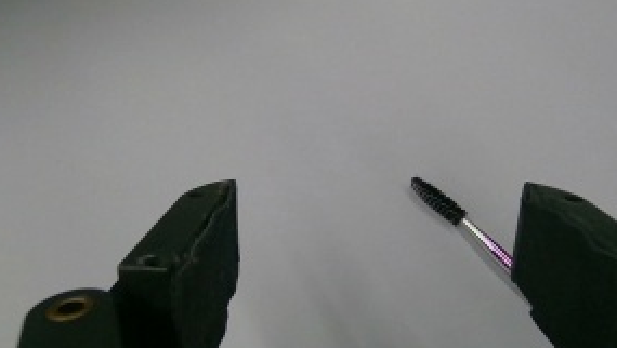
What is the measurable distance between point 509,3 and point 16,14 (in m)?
0.302

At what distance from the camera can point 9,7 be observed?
30.7 centimetres

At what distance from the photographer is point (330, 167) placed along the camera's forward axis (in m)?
0.213

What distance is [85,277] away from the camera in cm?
19.4

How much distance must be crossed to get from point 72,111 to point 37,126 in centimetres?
1.8

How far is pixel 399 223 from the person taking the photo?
0.634 feet

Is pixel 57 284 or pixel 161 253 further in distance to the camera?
pixel 57 284

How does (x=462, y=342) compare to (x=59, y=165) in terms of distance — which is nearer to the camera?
(x=462, y=342)

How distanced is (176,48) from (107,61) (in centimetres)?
3.9

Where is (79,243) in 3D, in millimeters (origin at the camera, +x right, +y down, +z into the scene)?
(-97, 29, 204)

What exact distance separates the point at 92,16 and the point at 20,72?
0.182ft

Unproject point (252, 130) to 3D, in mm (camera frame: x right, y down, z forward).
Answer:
(-27, -21, 230)

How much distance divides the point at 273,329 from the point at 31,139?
160 mm

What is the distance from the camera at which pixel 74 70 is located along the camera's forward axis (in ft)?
0.880

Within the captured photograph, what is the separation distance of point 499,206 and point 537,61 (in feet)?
0.309

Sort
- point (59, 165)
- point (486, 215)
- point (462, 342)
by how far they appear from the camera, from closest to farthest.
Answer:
point (462, 342) → point (486, 215) → point (59, 165)

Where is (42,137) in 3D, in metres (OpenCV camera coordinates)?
(-0.133, -0.018, 0.241)

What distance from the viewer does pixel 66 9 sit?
0.302m

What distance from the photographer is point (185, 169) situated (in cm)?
22.1

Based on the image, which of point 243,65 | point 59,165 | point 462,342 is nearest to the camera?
point 462,342

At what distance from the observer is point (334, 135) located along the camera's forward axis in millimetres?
224

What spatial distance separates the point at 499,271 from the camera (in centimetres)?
17.7

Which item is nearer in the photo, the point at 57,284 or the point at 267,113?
the point at 57,284
